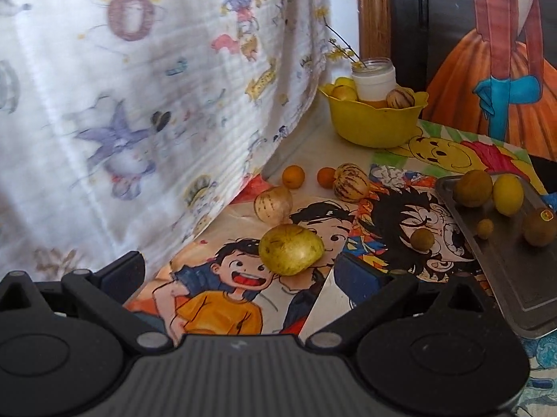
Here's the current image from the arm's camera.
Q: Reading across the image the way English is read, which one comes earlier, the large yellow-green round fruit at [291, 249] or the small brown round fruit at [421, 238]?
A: the large yellow-green round fruit
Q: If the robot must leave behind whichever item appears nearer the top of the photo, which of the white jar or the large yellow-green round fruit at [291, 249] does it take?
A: the large yellow-green round fruit
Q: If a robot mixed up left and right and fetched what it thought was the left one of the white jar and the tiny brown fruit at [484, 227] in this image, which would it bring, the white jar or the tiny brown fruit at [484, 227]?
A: the tiny brown fruit
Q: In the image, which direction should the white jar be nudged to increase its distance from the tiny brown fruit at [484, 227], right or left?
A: left
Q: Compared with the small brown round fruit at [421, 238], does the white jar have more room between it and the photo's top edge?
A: no
